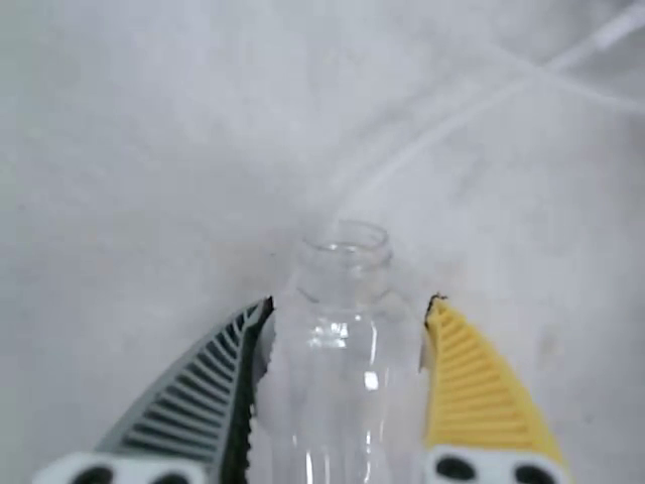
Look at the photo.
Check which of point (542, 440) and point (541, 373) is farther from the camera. point (541, 373)
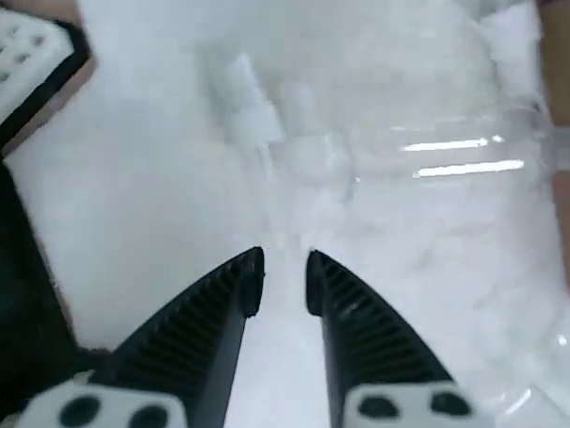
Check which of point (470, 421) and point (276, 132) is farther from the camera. point (276, 132)
